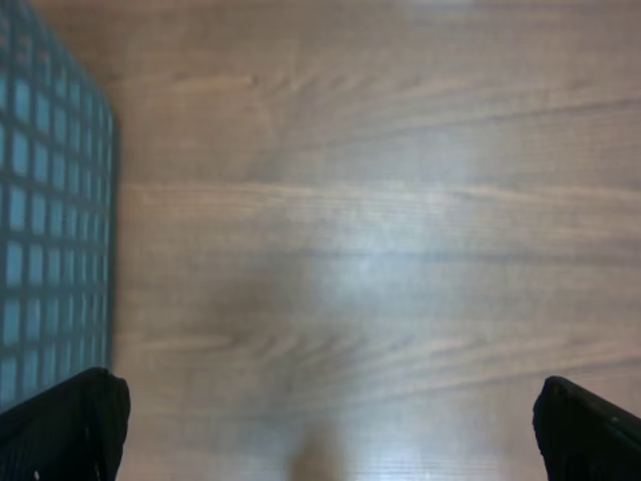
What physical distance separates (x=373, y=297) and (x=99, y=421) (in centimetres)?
38.3

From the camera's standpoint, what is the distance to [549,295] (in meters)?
0.454

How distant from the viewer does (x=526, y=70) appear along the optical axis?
477 mm

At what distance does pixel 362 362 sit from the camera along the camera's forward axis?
1.484 ft

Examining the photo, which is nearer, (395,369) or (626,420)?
(626,420)

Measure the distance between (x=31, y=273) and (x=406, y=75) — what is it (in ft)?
1.316

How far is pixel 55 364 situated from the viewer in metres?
0.335

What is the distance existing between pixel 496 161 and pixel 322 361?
0.935ft

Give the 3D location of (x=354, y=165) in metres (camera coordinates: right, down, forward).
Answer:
(0.037, -0.082, 0.471)

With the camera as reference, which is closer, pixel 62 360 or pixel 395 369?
pixel 62 360

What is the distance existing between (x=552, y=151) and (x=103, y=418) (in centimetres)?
50.0

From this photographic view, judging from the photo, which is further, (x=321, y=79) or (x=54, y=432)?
(x=321, y=79)

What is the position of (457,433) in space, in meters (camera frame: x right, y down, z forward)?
(0.142, 0.200, 0.444)

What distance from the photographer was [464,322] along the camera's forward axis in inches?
17.86

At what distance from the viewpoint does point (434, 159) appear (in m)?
0.470

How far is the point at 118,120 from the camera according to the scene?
48.1cm

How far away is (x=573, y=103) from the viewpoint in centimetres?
47.2

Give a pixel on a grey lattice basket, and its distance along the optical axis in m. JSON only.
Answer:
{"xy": [7, 227], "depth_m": 0.272}
